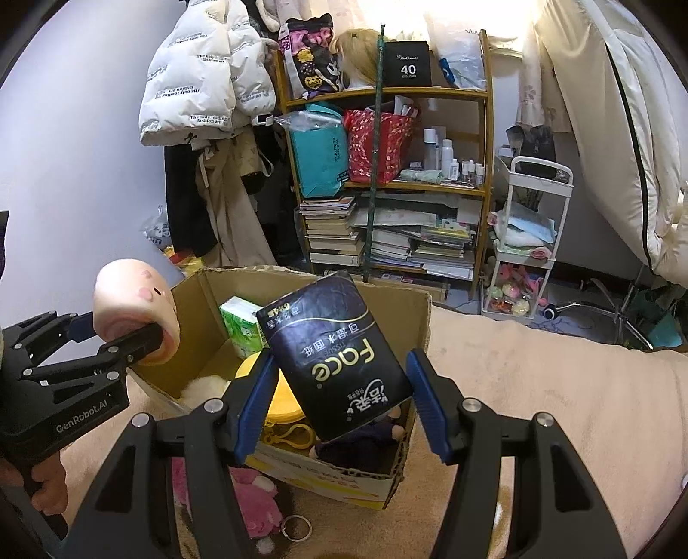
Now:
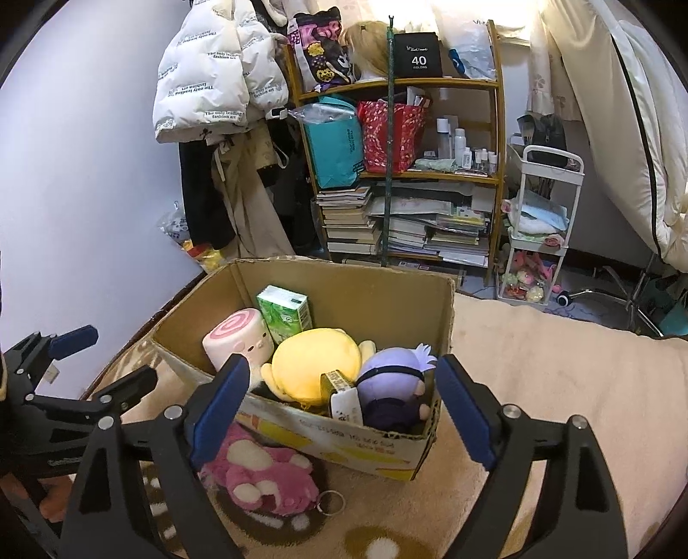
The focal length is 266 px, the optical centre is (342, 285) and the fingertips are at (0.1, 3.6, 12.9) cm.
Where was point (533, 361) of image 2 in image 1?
[518, 378]
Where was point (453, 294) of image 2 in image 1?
[430, 308]
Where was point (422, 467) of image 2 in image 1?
[393, 499]
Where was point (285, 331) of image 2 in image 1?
[246, 345]
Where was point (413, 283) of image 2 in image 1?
[388, 296]
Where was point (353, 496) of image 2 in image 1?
[322, 522]
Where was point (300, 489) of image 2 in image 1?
[263, 513]
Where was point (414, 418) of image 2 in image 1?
[387, 435]
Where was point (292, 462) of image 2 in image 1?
[255, 485]
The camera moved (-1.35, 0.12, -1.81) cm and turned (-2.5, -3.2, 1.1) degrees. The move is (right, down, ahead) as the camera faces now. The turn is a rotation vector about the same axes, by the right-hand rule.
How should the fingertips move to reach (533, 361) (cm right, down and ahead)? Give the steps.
Match in image 1: (518, 378)
Lens distortion: too large to triangulate
Estimated depth ≈ 23.6 cm
Right of the camera ≈ 21.7 cm
Down from the camera ≈ 8.7 cm
Offset = (right, down, depth) - fingertips = (21.7, 8.7, 23.6) - (0.1, 3.6, 12.9) = (21.6, 5.1, 10.7) cm
Is that point where the fingertips would close? no
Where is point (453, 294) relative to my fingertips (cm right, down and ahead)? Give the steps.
Match in image 1: (430, 308)
Lens distortion: small
Without the rotation = (430, 308) rotated by (2.5, 3.2, -1.1) degrees = (447, 295)
Parallax in x = 447 - 453 = -6 px, too small to triangulate
Estimated depth ≈ 18.8 cm
Right of the camera ≈ 8.3 cm
Down from the camera ≈ 0.7 cm
Offset = (right, down, depth) - fingertips = (8.3, 0.7, 18.8) - (0.1, 3.6, 12.9) = (8.2, -2.9, 5.9) cm
Is that point where the fingertips would close? no
